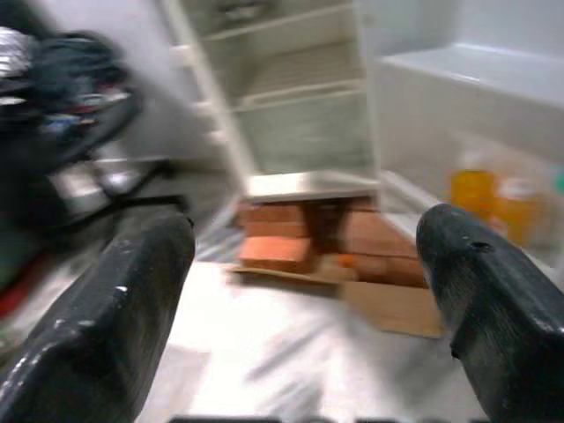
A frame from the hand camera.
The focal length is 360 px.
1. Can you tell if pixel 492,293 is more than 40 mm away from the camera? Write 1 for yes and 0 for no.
1
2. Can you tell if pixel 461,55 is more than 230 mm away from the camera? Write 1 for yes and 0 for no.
1
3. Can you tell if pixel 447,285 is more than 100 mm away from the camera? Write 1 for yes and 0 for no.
0
